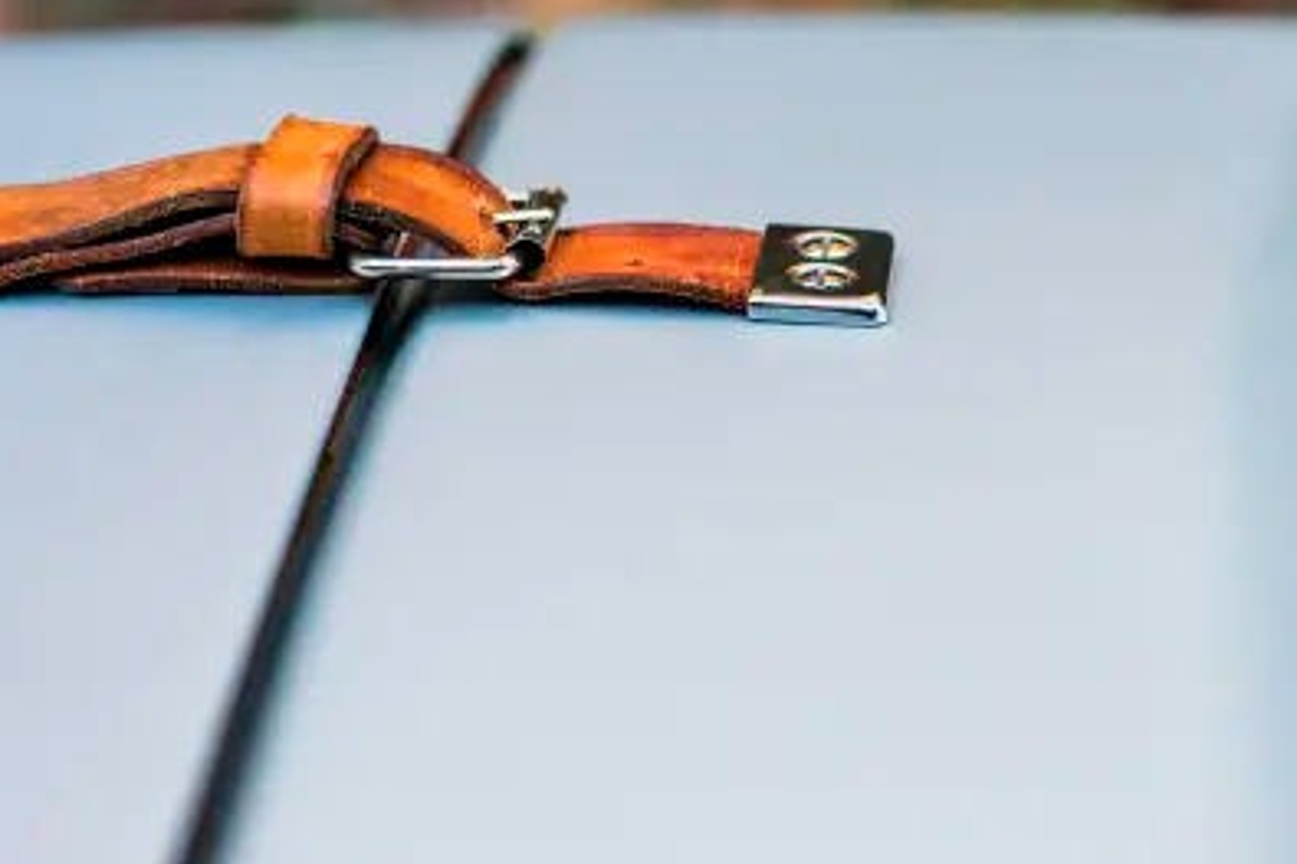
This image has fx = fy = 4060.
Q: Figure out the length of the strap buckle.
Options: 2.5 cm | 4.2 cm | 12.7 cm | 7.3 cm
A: 4.2 cm
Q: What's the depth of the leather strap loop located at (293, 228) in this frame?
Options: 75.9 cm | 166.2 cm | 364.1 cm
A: 75.9 cm
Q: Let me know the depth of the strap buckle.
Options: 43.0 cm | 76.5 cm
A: 76.5 cm
